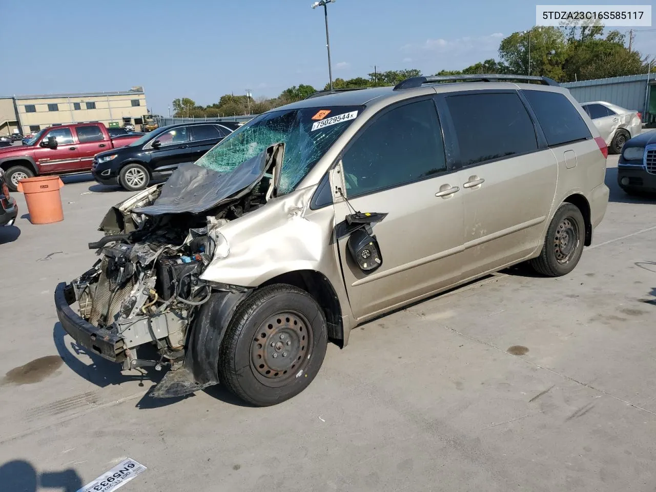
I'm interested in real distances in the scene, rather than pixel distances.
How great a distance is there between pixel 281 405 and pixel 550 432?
1.60 m

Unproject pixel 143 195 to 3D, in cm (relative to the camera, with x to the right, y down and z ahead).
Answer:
(-151, -41, 439)

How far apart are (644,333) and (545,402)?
138 cm

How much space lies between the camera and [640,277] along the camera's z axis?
17.3ft

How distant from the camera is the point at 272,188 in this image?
350 cm

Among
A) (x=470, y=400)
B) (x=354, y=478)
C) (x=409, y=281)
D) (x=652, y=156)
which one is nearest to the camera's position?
(x=354, y=478)

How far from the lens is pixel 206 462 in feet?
9.64

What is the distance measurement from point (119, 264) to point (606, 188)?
4788mm

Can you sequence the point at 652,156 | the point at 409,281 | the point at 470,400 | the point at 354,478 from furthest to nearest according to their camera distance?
the point at 652,156, the point at 409,281, the point at 470,400, the point at 354,478

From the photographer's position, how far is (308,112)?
13.8 feet

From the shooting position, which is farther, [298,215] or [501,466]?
[298,215]

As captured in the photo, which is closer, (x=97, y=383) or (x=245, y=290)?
(x=245, y=290)

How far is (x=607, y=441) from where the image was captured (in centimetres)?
288

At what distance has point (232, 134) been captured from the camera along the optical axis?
4.84m

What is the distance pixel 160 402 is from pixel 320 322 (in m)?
1.21

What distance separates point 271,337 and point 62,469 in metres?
1.35

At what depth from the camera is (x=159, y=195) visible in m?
4.30

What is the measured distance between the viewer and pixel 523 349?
3.96 meters

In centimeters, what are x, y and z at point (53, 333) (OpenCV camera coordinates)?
(-248, 79, 483)

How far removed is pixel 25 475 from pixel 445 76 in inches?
155

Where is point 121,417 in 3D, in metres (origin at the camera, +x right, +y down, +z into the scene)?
(-1.33, 1.10, 3.44)

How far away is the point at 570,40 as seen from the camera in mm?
59656

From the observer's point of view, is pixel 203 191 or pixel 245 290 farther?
pixel 203 191
